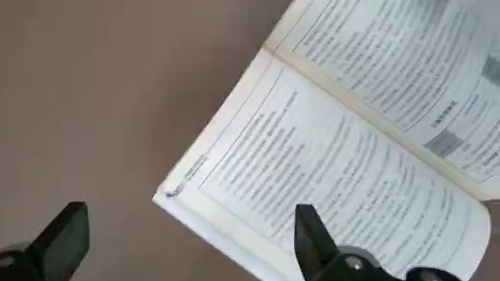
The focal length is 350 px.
> Tell me the sideways distance I'd have to cover to line up with the book at 355,136.
Options: right: 12.2 cm | left: 12.2 cm
right: 12.2 cm
> By how much should the gripper move forward to bring its tips level with the book at 355,136?
Options: 12.9 cm | 22.2 cm
12.9 cm
> How much up or down, in gripper terms, separates the jaws' aim from the book at 355,136?
up: 0.1 cm
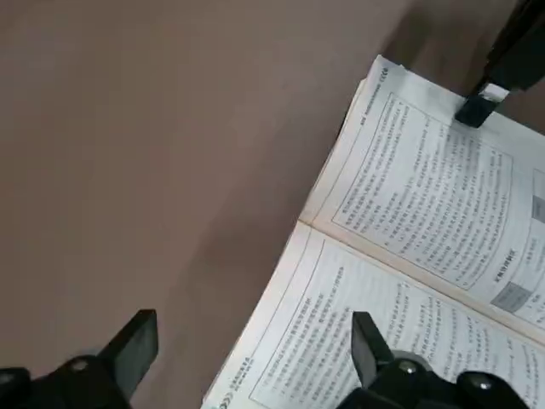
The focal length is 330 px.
> Tell me the sideways distance I'd have to cover to line up with the book at 409,256.
Options: right: 11.0 cm | left: 11.0 cm
right: 11.0 cm
> By how much should the gripper move forward to bring its tips level with the book at 409,256?
Options: 9.9 cm | 37.6 cm | 15.5 cm | 24.1 cm
9.9 cm
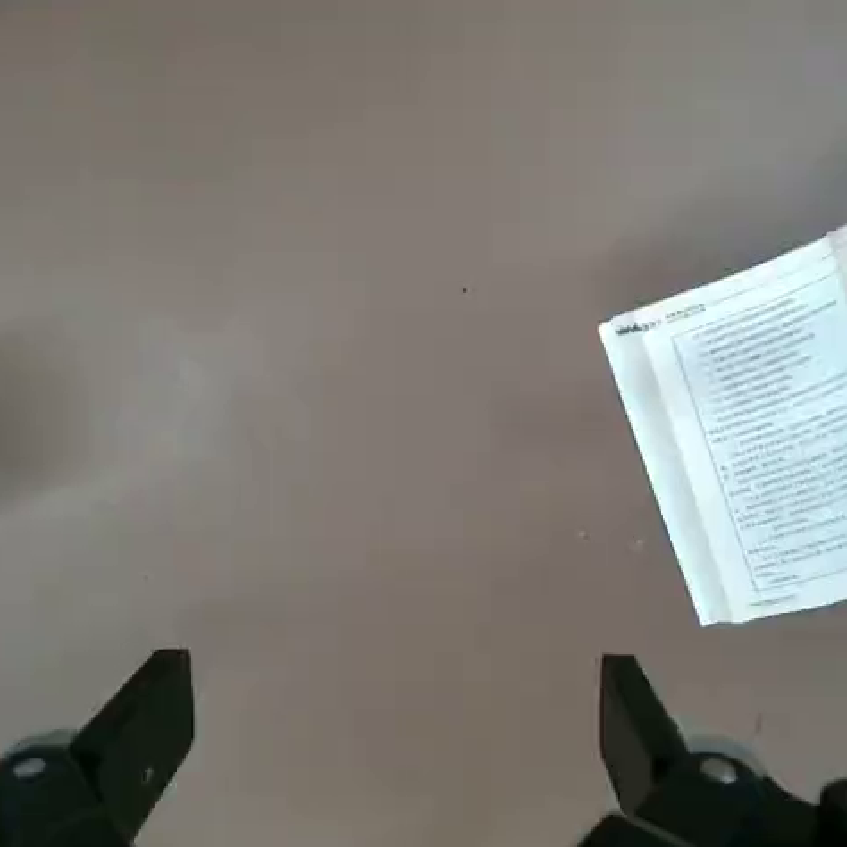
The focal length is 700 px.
> Tell me the sideways distance I'd have to cover to line up with the book at 792,427.
Options: left: 23.7 cm | right: 23.7 cm
right: 23.7 cm
> By how much should the gripper move forward to bring its tips level with the book at 792,427?
Options: 58.2 cm | 207.8 cm | 30.8 cm | 109.9 cm
30.8 cm
